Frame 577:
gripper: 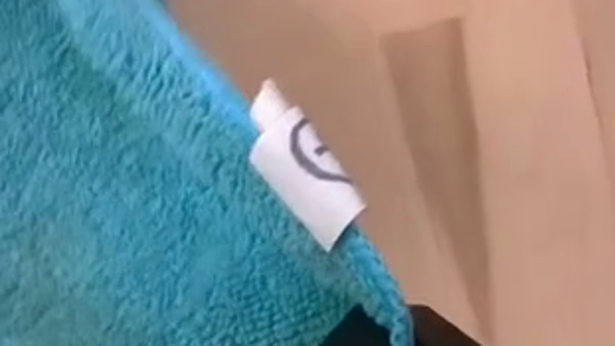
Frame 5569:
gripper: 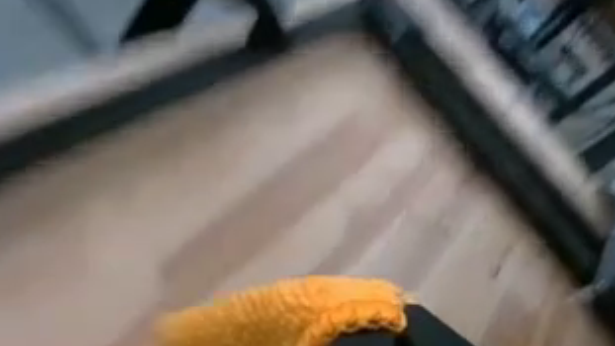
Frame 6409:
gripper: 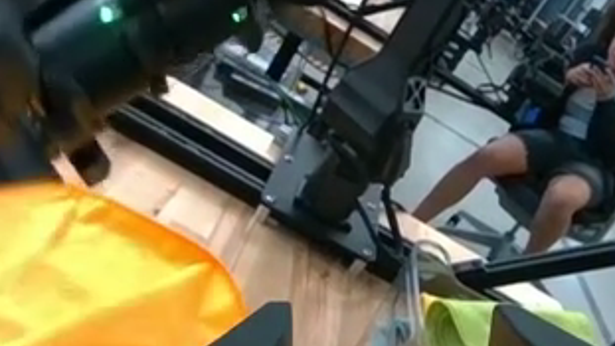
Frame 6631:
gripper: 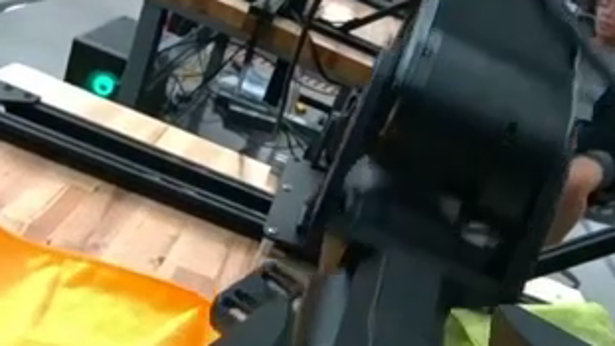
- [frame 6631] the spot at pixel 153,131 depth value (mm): 740
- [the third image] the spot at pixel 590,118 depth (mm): 2373
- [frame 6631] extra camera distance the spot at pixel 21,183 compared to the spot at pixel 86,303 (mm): 105
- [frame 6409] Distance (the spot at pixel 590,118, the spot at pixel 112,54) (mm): 2375
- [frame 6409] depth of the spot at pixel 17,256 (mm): 402
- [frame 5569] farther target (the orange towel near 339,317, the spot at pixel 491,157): spot at pixel 491,157
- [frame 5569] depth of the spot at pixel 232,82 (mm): 430
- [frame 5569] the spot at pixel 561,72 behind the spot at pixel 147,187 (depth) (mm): 2135
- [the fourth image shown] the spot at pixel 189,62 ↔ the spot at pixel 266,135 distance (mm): 419
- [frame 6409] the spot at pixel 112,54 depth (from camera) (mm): 304
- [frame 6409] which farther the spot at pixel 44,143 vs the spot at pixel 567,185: spot at pixel 567,185
